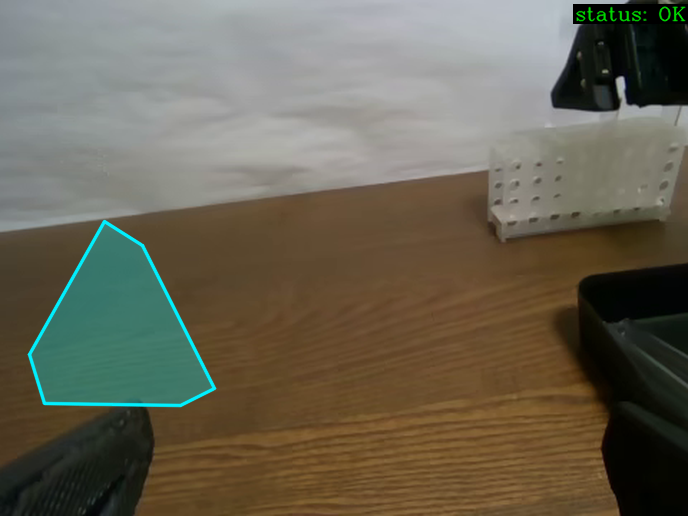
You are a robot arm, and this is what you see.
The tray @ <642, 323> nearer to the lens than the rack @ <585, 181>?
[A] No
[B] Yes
B
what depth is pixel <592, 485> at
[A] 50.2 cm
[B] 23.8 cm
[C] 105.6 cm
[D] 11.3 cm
B
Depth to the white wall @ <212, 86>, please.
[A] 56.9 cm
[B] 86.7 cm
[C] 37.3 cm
A
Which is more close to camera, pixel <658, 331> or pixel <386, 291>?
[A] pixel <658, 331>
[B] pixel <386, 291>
A
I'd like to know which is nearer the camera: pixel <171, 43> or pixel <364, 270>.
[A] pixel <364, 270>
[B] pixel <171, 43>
A
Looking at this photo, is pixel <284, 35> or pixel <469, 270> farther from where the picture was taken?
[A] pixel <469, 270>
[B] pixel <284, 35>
B
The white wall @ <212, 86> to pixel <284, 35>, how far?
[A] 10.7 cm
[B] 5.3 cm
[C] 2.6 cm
A
